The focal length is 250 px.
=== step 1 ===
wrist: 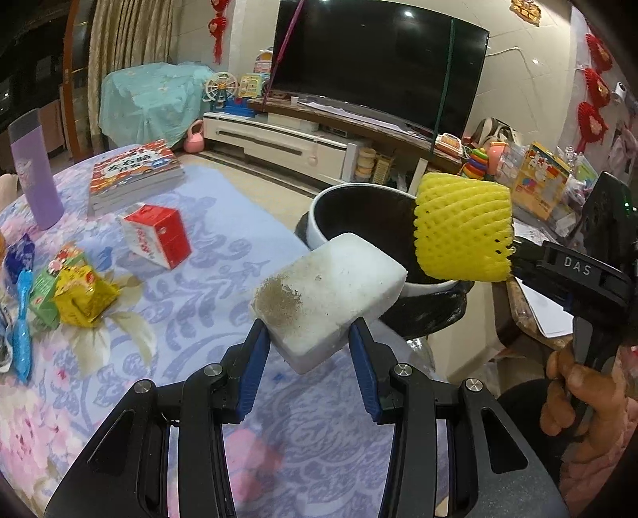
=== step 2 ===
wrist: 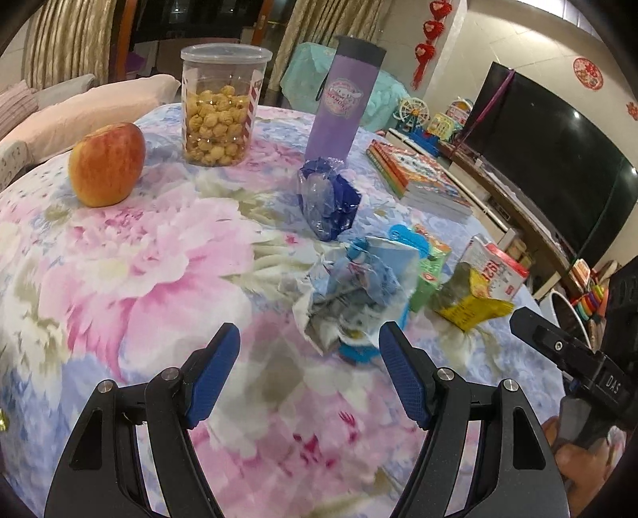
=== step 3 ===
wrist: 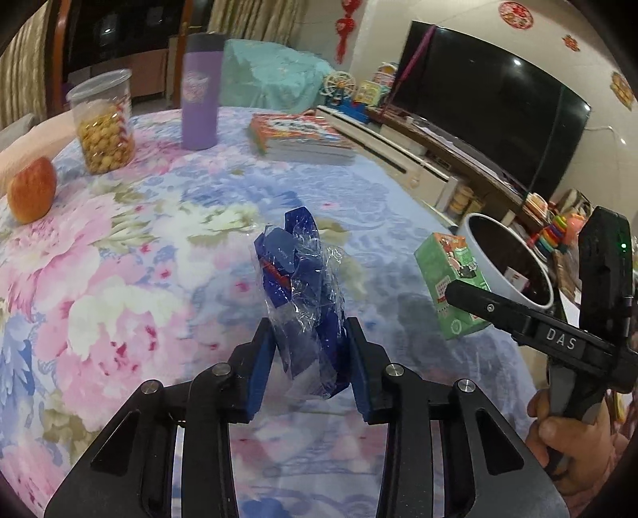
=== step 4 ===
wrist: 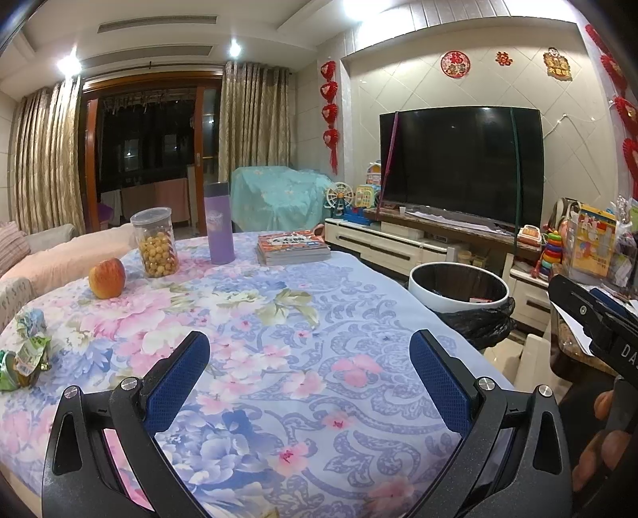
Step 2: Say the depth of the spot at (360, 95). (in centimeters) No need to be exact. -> around 26 cm
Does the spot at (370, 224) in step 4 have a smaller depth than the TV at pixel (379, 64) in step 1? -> no
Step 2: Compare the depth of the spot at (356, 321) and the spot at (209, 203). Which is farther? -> the spot at (209, 203)
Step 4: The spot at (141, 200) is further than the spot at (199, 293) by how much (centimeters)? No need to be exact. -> around 268 cm
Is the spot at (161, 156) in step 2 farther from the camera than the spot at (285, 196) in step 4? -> no
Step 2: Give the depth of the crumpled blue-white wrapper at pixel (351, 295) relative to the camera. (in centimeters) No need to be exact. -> around 14 cm
